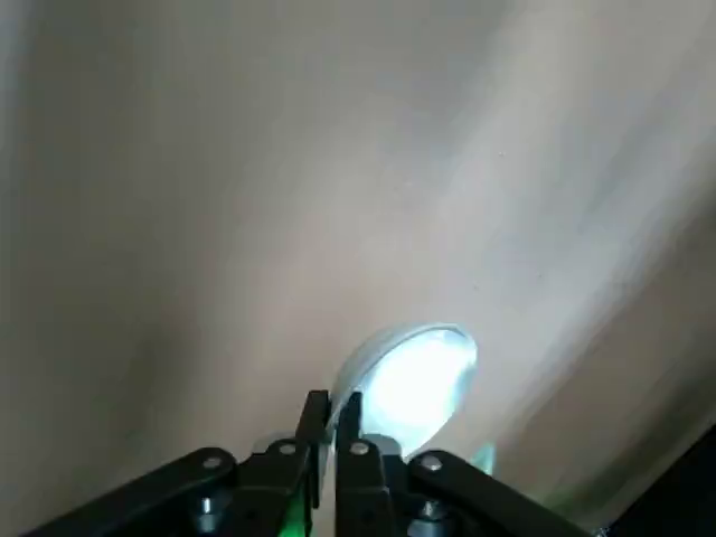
Question: Less than 8 cm between the lens and the crucible seen at <416, 375>?
Answer: No

Question: which one closer to camera, the surface at <461, 196> or the surface at <28, 52>?
Answer: surface at <28, 52>

Question: What's the camera depth reading for the surface at <158, 441>, in cm?
Answer: 40

